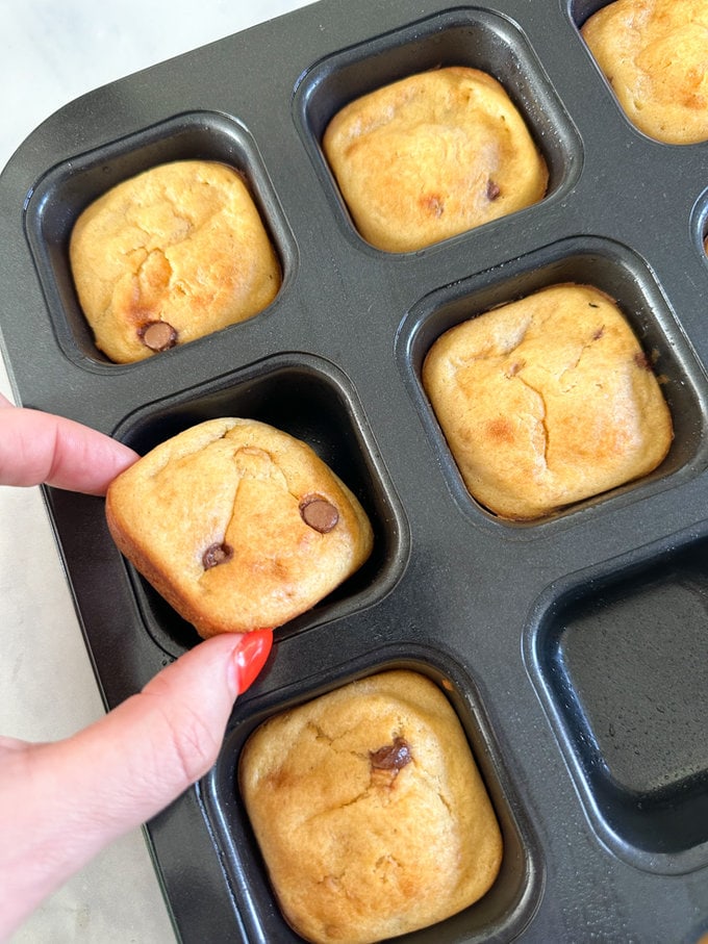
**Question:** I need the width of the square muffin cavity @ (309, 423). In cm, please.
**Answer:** 6.4 centimeters

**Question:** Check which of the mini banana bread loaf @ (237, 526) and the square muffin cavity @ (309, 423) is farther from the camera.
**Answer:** the square muffin cavity

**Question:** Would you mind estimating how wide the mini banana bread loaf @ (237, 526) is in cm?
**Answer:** 5.8 centimeters

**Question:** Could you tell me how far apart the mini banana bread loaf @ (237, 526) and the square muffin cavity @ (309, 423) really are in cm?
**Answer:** 4.8 centimeters

